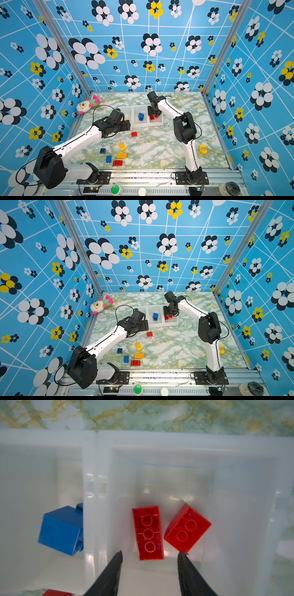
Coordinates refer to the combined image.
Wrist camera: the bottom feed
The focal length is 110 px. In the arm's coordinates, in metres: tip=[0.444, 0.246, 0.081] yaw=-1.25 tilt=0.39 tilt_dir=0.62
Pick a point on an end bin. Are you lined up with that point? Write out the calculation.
End bin: at (238, 502)
Going straight down, the gripper lands at: (150, 537)
Offset right in the image ≈ 0.074 m
Offset up in the image ≈ 0.046 m
Image right, in the arm's axes = (cos(yaw), sin(yaw)) = (cos(-1.25), sin(-1.25)) = (0.315, -0.949)
Image up, in the arm's axes = (-sin(yaw), cos(yaw)) = (0.949, 0.315)
Move = offset right × image right + offset up × image up = 0.074 × (0.315, -0.949) + 0.046 × (0.949, 0.315) = (0.067, -0.056) m
Goal = tip + move = (0.444, 0.246) + (0.067, -0.056) = (0.511, 0.190) m
Distance to move = √(0.067² + (-0.056)²) = 0.087 m
Lined up (within 0.02 m)? 0.087 ≥ 0.02, so no
